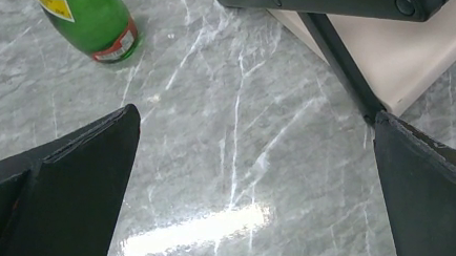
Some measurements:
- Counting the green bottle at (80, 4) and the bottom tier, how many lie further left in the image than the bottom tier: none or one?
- One
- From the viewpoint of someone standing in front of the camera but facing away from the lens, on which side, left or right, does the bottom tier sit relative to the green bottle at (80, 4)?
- Right
